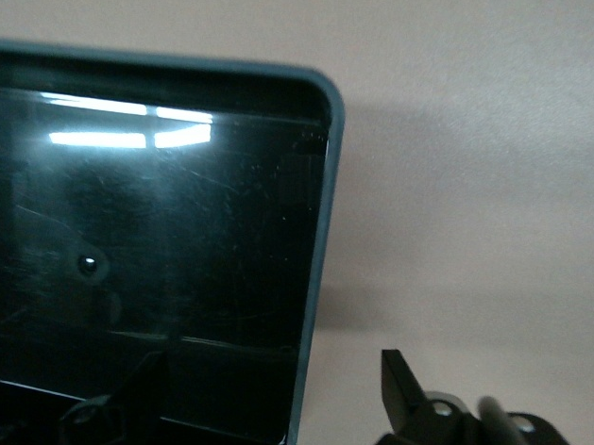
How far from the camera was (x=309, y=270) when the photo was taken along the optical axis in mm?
224

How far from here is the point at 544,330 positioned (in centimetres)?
21.6

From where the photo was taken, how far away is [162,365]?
5.67 inches

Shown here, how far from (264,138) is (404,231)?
99 millimetres

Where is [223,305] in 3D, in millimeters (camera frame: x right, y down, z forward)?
(-48, 55, 239)

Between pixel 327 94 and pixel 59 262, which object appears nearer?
pixel 327 94

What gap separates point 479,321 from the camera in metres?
0.221

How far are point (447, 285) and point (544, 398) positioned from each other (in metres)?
0.096

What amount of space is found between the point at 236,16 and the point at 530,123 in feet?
0.567

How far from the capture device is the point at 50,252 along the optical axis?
24.9cm

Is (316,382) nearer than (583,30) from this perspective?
No

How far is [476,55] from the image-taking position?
192mm

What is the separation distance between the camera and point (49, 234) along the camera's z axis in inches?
9.70

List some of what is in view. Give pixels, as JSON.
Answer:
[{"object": "wall", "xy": [312, 278]}]

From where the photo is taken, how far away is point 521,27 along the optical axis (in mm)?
186

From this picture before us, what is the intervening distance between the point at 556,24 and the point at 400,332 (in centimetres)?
18.8

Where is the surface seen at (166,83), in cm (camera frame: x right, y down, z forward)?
(-7.5, -8.0, 21.0)

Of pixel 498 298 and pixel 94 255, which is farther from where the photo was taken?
pixel 94 255
